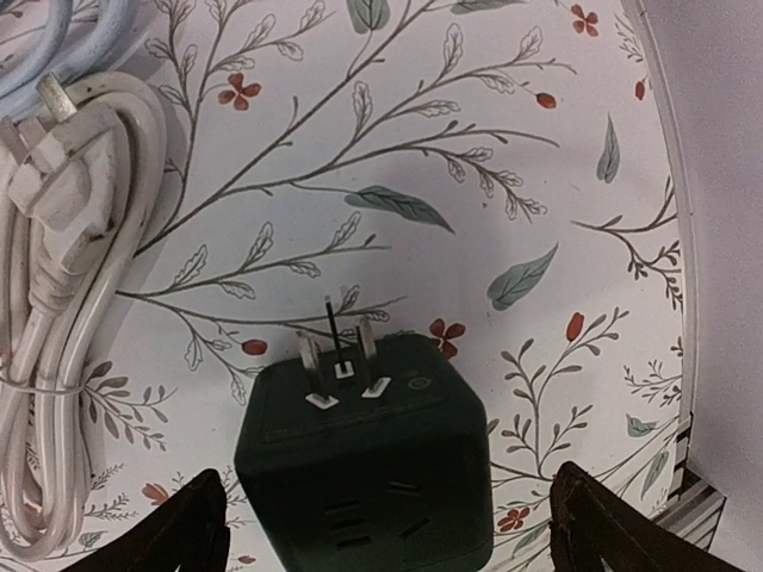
A point one quarter of the way from the plug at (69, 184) toward the dark green socket cube at (361, 485) lies on which side of the plug, right or left? Right
Seen from the wrist camera, if the plug were carried over to a box held by the gripper, which way would the plug move, left or right? Right
Scanning upward from the bottom edge of the image, which of the dark green socket cube at (361, 485) or the plug do you hit first? The dark green socket cube
